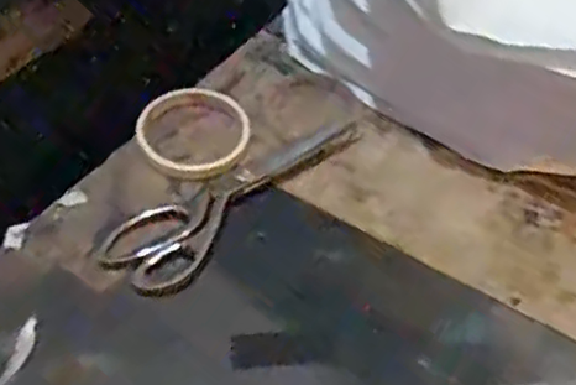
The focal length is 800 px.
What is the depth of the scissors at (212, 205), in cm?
61.4
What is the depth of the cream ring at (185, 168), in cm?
64.7
